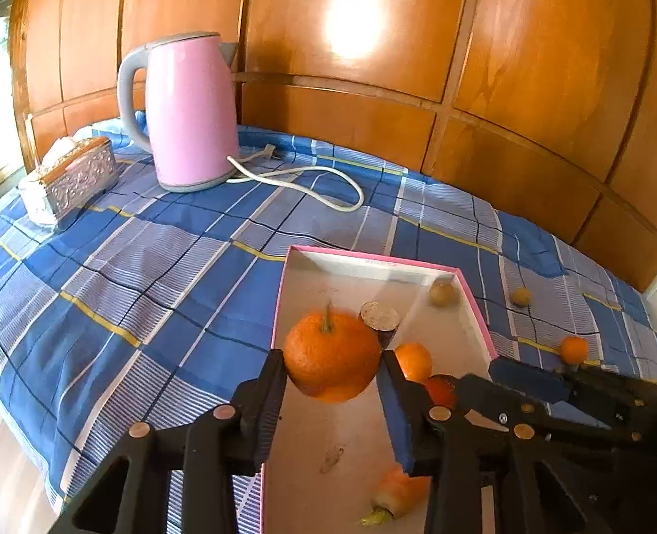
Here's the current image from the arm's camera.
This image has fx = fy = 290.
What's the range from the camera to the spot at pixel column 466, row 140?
Approximately 43.3 centimetres.
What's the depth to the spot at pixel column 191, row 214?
About 34.6 centimetres from the camera.
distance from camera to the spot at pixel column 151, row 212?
I'd estimate 34.2 centimetres.
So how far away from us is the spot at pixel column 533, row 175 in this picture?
Roughly 42.3 centimetres.
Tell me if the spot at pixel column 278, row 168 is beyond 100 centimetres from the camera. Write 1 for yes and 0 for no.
0
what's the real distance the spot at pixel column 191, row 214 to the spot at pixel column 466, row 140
They're about 45.5 centimetres apart.
